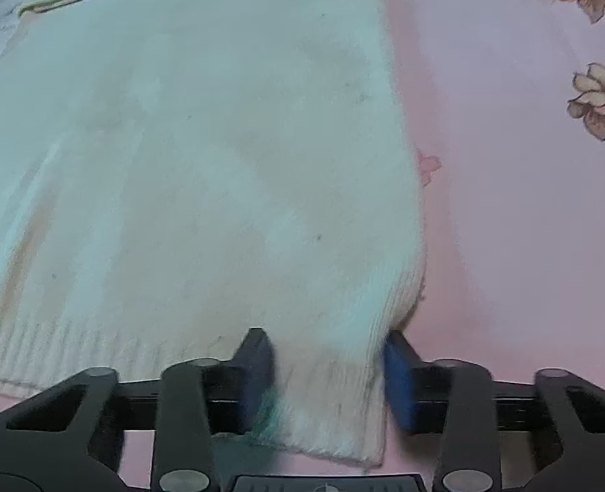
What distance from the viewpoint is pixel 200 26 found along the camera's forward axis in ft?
1.00

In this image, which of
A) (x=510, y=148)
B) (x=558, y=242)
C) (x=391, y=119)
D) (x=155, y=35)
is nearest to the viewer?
(x=558, y=242)

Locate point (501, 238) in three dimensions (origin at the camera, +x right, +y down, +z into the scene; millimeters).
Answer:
(75, -3, 173)

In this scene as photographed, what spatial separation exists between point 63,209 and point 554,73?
0.870ft

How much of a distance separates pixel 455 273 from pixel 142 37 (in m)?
0.28

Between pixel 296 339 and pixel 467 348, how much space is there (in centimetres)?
5.7

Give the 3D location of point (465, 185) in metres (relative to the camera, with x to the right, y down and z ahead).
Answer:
(0.066, -0.025, 0.189)

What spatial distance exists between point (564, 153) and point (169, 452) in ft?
0.64

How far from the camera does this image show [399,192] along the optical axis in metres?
0.19

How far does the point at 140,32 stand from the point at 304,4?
12.6 centimetres

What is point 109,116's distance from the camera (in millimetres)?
268

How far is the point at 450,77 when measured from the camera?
0.23 meters

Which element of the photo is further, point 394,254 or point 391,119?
point 391,119

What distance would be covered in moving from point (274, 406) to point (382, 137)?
12.8 centimetres

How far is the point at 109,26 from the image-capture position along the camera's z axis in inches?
13.55

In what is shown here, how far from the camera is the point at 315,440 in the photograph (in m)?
0.13

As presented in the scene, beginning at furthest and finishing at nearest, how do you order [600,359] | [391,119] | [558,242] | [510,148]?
[391,119], [510,148], [558,242], [600,359]

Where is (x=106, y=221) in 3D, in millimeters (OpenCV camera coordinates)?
(-94, -11, 218)

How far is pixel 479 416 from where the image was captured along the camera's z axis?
0.08m

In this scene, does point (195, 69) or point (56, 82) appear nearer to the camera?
point (195, 69)

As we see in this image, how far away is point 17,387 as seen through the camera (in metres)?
0.16

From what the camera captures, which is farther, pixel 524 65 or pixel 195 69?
pixel 195 69

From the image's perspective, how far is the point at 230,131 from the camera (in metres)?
0.23
